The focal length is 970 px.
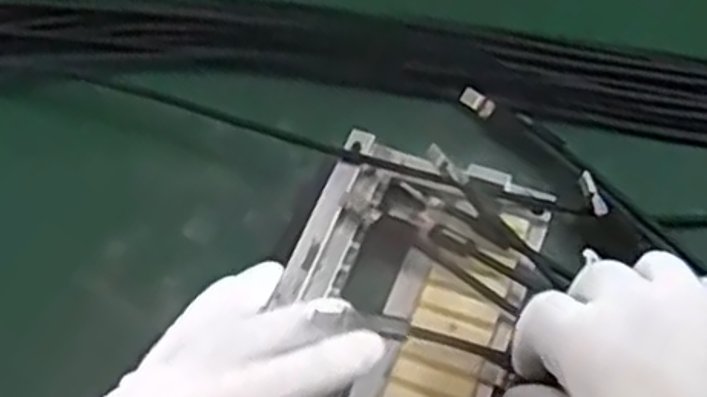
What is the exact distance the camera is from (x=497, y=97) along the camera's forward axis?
468 mm

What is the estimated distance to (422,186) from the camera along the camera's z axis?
441 millimetres

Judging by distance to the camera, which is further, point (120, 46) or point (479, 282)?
point (120, 46)

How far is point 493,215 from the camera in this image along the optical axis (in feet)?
1.396

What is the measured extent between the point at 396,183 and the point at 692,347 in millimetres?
166

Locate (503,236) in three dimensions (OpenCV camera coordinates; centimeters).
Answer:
(6.7, 1.7, 42.6)

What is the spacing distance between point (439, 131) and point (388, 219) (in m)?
0.063

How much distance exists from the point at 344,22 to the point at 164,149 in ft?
0.365

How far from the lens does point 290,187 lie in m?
0.463

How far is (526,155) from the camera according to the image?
1.508 feet

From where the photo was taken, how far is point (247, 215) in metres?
0.458

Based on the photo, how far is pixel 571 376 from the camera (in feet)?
1.098

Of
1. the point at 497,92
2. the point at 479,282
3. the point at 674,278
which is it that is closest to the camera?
the point at 674,278

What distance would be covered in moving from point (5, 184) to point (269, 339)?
0.179 metres

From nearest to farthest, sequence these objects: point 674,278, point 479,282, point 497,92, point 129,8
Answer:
point 674,278 < point 479,282 < point 497,92 < point 129,8

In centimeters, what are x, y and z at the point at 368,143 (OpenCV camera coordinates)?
(0.8, -2.6, 45.3)

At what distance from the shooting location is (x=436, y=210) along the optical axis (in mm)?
434

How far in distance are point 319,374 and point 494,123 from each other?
0.543ft

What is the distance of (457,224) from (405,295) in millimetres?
40

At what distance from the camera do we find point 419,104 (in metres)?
0.480

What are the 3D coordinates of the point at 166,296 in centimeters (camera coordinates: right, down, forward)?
(-8.2, 4.3, 43.7)

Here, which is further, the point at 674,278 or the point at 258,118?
the point at 258,118
